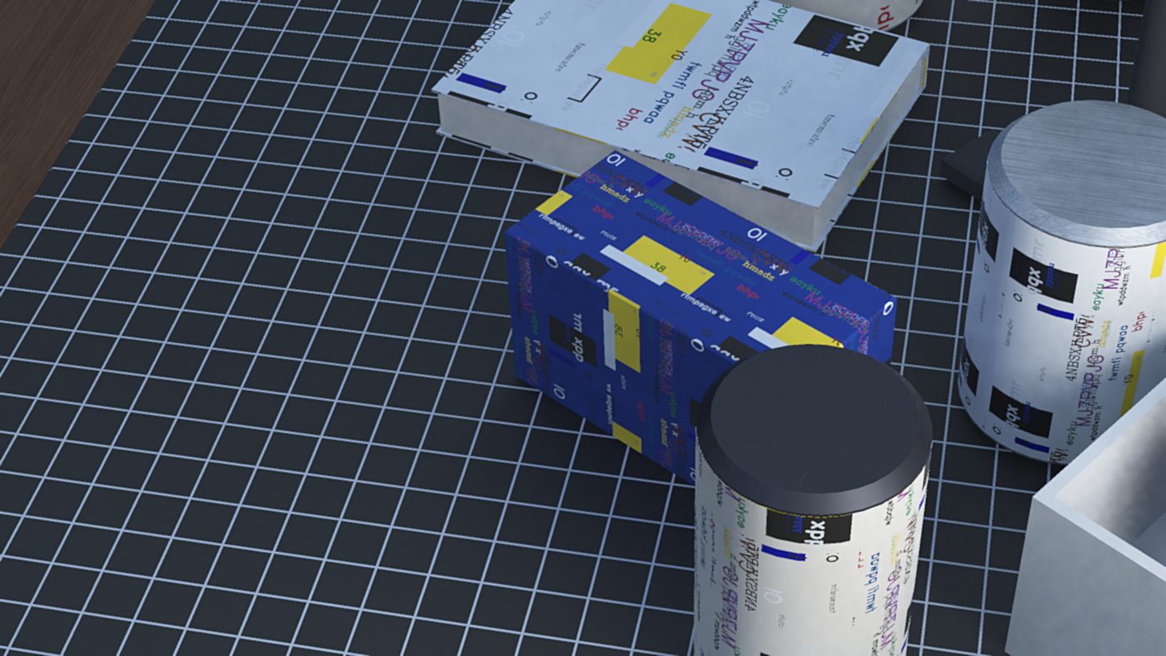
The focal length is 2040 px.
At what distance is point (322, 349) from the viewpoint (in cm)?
77.3

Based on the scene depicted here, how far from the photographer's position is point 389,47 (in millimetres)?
912

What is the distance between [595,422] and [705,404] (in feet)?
0.533

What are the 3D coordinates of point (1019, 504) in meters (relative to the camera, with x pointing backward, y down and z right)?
(-0.705, 0.061, 0.151)

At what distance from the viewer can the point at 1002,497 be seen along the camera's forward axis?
0.708 metres

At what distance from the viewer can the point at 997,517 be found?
0.702 meters

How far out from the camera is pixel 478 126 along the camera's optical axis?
852mm

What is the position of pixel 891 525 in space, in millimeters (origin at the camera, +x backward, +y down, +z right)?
(-563, 54, 85)

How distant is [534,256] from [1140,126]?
8.19 inches

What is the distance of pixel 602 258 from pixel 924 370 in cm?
13.8

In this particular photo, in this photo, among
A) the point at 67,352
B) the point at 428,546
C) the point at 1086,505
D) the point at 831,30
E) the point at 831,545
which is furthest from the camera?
the point at 831,30

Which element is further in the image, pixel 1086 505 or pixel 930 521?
pixel 930 521

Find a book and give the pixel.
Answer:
(692, 98)

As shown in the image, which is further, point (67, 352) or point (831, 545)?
point (67, 352)

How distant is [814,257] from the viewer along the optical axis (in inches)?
27.30

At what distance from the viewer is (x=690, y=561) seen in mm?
692

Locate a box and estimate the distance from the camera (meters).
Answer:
[665,303], 0.679 meters

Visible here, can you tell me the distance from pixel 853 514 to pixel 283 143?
0.392 metres

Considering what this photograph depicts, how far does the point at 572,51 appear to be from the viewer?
0.866 metres
